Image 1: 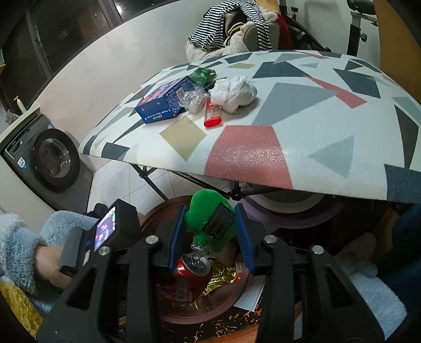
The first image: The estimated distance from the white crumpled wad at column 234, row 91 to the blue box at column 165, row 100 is 107 mm.
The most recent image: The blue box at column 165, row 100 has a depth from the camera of 223 mm.
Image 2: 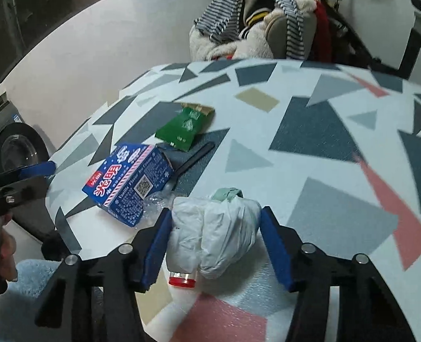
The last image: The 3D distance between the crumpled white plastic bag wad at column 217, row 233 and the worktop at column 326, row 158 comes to 157 mm.
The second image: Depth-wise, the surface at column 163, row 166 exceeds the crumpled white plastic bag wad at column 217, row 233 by 108 mm.
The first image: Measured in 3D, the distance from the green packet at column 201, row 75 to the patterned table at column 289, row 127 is 249 mm.
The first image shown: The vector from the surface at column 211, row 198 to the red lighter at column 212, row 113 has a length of 118 mm.
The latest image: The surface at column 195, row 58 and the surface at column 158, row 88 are 534 mm apart.
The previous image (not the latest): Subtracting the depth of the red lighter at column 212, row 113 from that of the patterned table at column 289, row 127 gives -46 mm.
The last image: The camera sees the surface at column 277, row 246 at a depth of 85 mm.
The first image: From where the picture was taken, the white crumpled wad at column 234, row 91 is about 178 mm away.
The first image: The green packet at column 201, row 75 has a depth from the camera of 314 mm.
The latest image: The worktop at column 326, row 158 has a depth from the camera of 184 mm.
